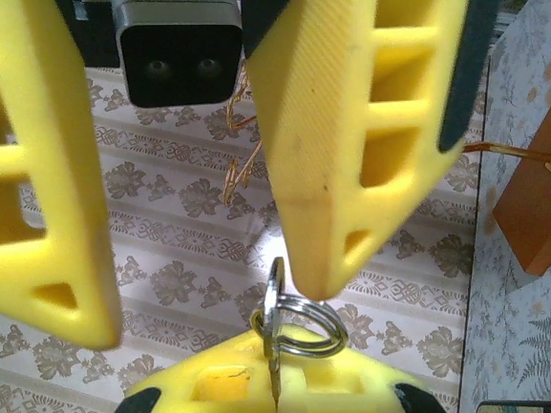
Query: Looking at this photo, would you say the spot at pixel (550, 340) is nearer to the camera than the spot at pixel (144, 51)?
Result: No
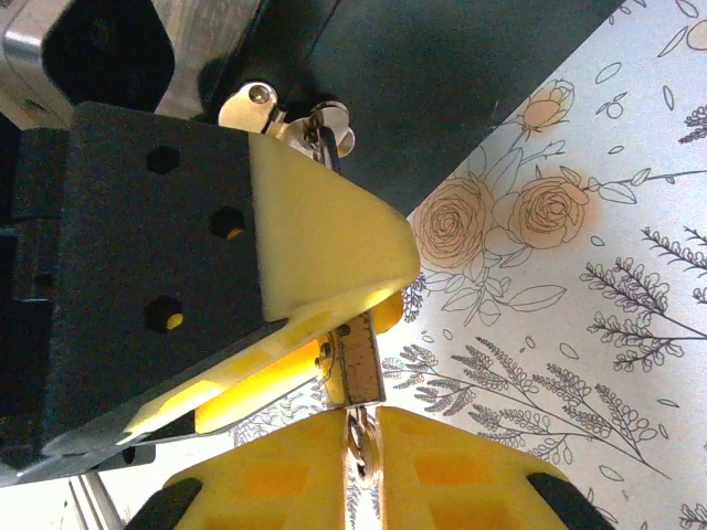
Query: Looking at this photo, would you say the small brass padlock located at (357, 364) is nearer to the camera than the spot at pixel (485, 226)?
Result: Yes
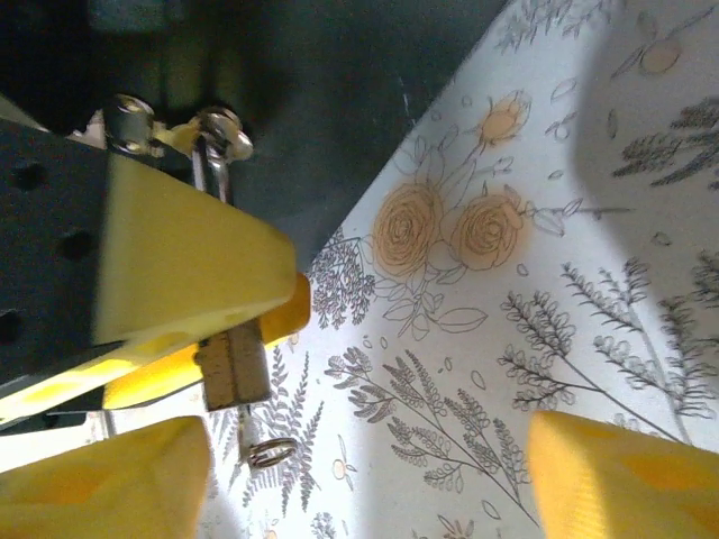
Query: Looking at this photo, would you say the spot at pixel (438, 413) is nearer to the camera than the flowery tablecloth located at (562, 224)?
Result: No
